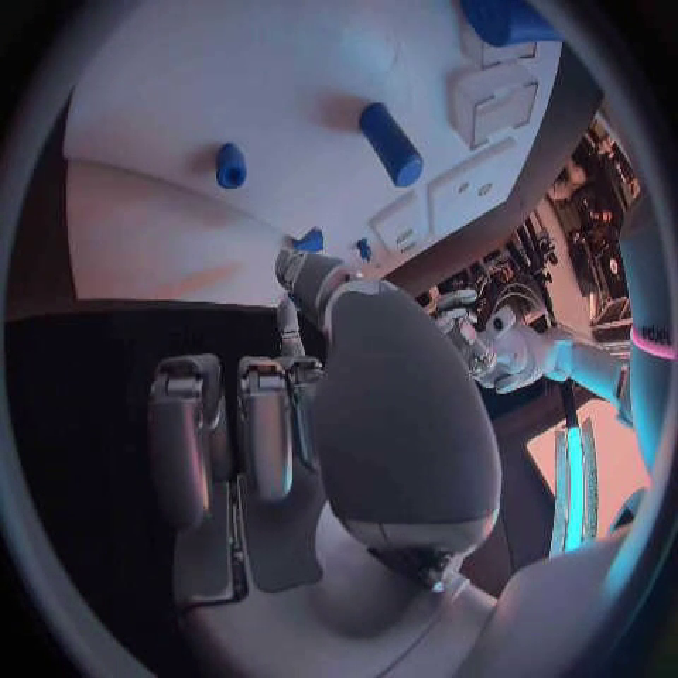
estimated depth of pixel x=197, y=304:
17 cm
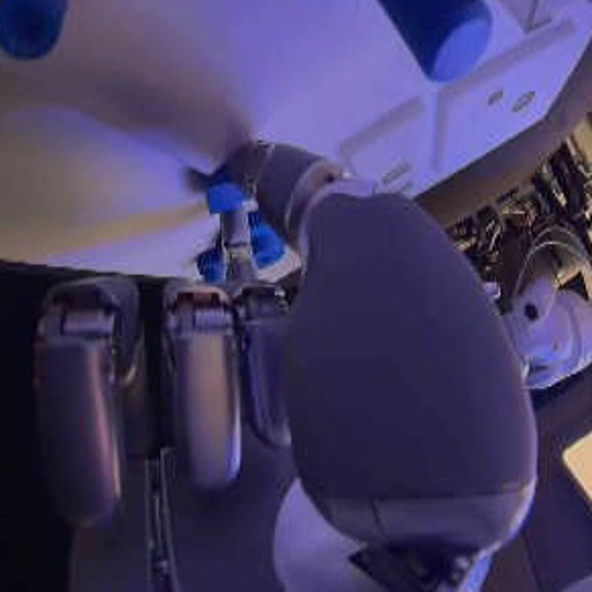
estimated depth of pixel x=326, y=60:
9 cm
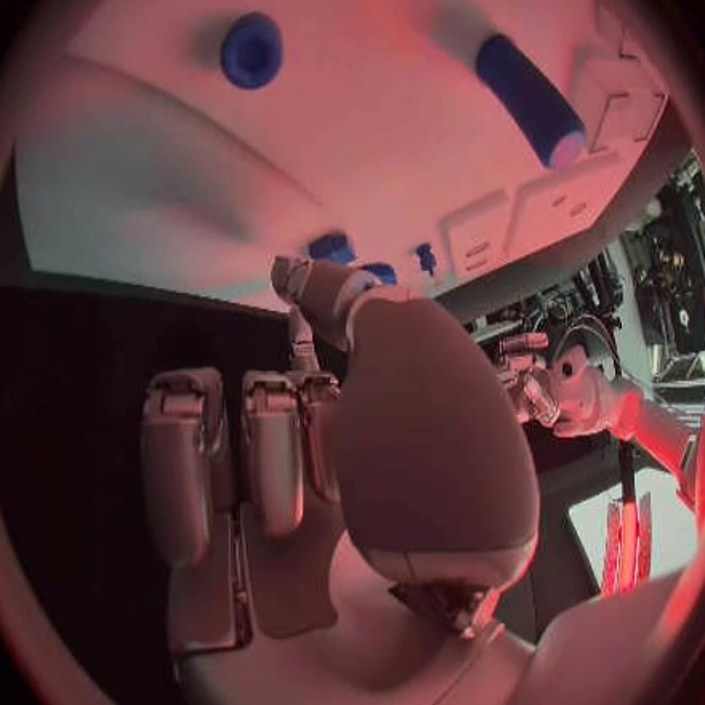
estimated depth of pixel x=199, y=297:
14 cm
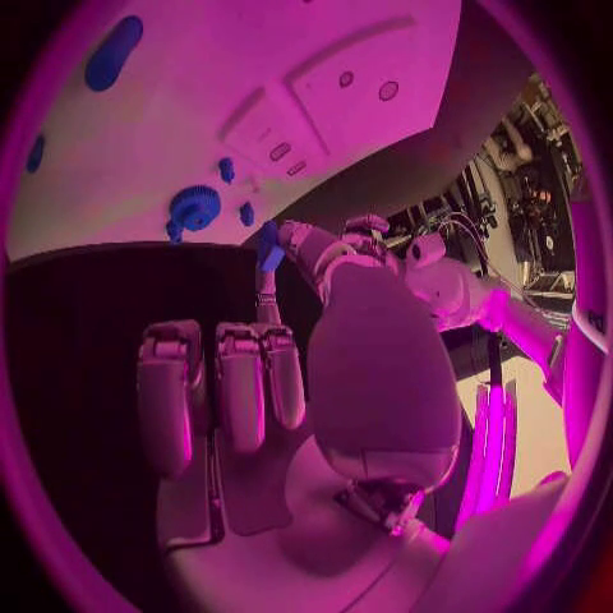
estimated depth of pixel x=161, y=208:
15 cm
